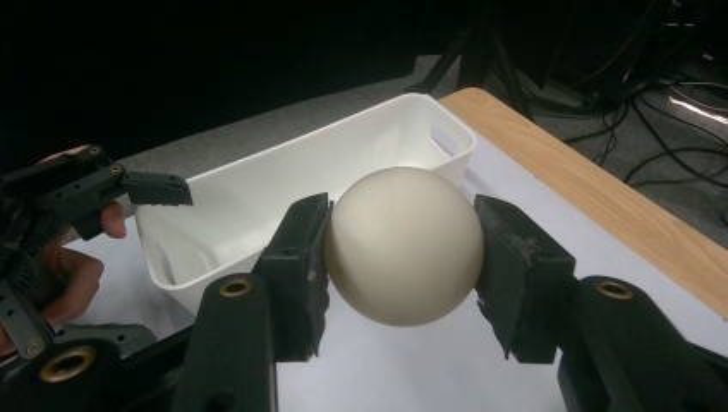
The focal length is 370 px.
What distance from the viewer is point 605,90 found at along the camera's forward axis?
140.1cm

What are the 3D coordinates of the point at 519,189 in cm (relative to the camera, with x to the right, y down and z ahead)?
(17.3, -1.7, 41.3)

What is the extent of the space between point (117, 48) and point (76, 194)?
994 mm

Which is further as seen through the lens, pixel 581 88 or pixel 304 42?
pixel 581 88

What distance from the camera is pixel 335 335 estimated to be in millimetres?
316

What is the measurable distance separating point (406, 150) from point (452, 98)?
7.71 inches

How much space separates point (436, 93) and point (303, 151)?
54.12 inches

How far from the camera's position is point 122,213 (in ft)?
0.809

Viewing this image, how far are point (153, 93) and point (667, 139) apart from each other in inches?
69.92

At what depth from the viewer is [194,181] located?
0.996 ft

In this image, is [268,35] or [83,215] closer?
[83,215]

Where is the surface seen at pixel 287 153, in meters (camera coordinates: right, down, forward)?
(-0.068, -0.046, 0.335)

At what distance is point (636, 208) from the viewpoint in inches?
16.34

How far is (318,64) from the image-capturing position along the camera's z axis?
1279 mm

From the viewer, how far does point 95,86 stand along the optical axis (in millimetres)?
1028

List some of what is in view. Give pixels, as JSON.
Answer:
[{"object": "ball", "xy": [404, 248]}]

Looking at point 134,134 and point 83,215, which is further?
point 134,134

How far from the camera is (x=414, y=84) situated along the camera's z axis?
5.464ft
